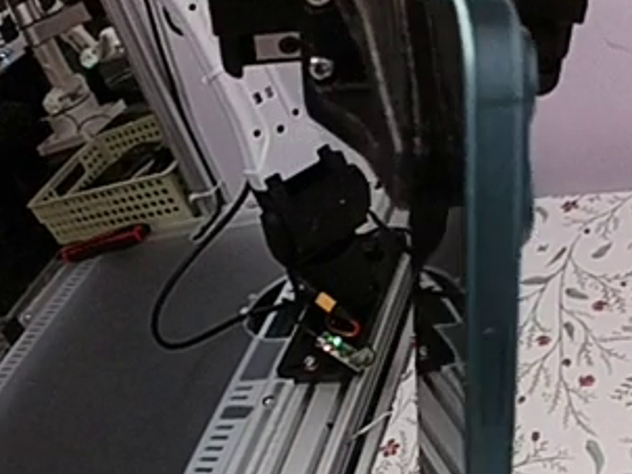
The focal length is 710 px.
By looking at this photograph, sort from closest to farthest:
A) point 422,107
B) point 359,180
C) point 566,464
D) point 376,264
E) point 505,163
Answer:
point 505,163
point 422,107
point 566,464
point 359,180
point 376,264

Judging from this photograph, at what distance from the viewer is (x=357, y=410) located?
0.534 metres

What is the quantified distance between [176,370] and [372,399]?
0.216 meters

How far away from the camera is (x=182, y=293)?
2.551 ft

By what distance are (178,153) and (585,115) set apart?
47.7 centimetres

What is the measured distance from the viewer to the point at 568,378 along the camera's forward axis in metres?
0.480

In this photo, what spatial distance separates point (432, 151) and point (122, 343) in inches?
26.75

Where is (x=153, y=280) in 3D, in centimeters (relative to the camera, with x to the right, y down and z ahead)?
(-19.3, 4.9, 83.2)

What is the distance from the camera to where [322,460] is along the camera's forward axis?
0.503 meters

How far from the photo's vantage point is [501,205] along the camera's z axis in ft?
0.304

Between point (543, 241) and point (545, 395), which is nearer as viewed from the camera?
point (545, 395)

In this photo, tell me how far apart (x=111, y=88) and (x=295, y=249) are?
103.9cm

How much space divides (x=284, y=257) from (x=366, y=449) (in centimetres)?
16.9

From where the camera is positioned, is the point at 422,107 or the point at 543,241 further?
the point at 543,241

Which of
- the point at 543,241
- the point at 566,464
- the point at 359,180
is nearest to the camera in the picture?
the point at 566,464

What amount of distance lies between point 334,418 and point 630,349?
231mm

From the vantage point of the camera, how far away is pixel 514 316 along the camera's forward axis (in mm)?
98

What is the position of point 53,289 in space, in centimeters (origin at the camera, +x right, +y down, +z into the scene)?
(-36.0, 6.2, 93.0)

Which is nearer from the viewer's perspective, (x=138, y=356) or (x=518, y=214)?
(x=518, y=214)

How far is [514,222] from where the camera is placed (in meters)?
0.093

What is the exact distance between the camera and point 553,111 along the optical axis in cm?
70.4

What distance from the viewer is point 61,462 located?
61.5 cm

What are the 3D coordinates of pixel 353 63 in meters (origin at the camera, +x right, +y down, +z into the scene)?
(0.008, -0.041, 0.165)
